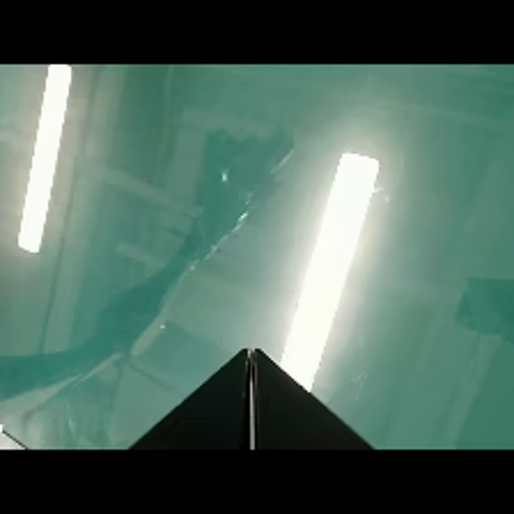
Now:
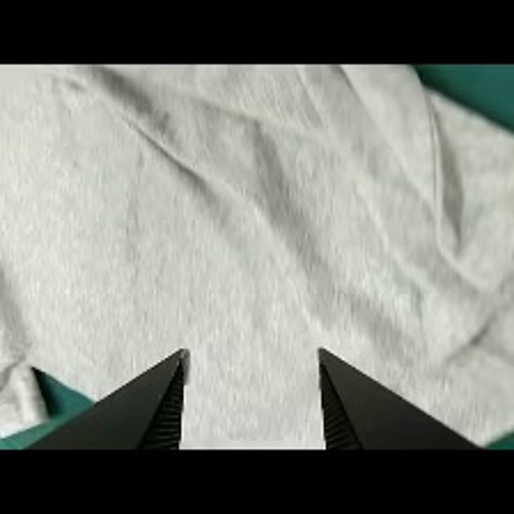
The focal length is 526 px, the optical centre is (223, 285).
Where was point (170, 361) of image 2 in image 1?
on the gripper
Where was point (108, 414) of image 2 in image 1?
on the gripper
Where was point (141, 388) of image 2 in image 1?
on the gripper
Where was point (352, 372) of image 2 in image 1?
on the gripper
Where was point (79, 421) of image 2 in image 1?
on the gripper
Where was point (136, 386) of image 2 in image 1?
on the gripper
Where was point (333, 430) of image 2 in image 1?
on the gripper
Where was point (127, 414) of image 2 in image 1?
on the gripper
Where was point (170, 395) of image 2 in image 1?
on the gripper
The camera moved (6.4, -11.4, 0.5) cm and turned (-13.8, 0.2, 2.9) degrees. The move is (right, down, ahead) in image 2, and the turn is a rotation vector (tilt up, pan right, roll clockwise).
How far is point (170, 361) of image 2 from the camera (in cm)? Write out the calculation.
In image 1: it moves with the camera, so can't triangulate
Estimated depth ~ 15.7 cm
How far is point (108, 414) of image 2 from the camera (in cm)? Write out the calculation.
In image 1: it moves with the camera, so can't triangulate
Estimated depth ~ 12.1 cm
